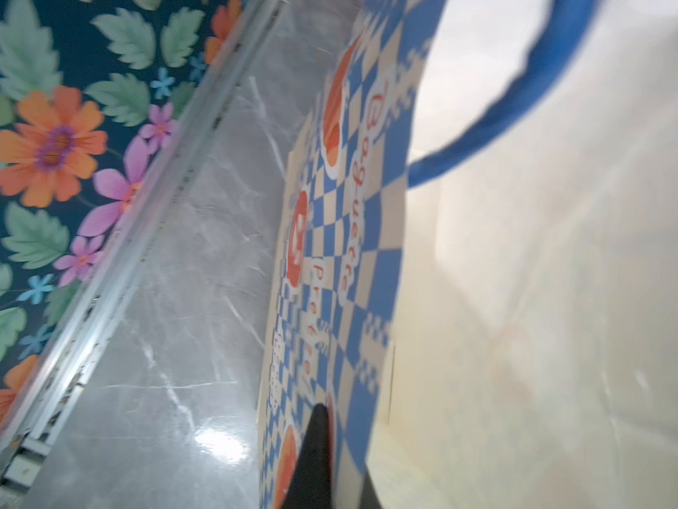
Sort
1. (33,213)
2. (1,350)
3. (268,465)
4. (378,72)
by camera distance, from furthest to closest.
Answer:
(1,350) > (33,213) > (268,465) > (378,72)

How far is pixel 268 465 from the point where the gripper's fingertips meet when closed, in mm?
91

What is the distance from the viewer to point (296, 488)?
0.061m

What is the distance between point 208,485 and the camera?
0.965 feet

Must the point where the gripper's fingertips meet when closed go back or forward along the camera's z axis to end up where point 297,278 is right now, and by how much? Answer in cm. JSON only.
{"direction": "forward", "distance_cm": 5.2}

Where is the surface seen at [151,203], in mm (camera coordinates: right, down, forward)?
(-226, -57, 337)

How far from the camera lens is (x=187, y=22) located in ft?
1.087

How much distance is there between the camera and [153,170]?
354mm

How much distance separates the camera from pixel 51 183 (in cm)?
25.7

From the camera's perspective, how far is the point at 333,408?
0.259ft

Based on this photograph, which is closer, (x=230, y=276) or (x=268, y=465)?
(x=268, y=465)

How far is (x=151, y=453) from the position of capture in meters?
0.290

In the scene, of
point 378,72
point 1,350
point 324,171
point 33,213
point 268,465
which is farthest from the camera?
point 1,350

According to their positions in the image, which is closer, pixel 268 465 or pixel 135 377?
pixel 268 465

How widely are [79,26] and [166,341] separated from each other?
0.909ft

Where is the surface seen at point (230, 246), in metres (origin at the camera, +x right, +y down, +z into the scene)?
(-0.128, -0.009, 0.332)

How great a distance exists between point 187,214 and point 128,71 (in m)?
0.144

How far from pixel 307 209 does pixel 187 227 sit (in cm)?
24.8

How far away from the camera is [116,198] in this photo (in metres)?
0.334

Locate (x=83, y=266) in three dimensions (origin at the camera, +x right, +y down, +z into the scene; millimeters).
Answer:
(-300, 13, 326)

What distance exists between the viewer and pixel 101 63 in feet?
0.848

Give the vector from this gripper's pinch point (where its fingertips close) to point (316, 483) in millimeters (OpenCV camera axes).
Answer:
(-2, -5, -32)

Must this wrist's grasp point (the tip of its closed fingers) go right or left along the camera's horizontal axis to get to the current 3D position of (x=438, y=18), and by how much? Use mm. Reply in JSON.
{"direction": "right", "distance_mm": 23}

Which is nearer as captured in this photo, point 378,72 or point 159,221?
point 378,72

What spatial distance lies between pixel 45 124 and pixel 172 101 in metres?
0.149

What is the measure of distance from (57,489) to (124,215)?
10.77 inches

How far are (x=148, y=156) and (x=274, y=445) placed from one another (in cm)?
35.8
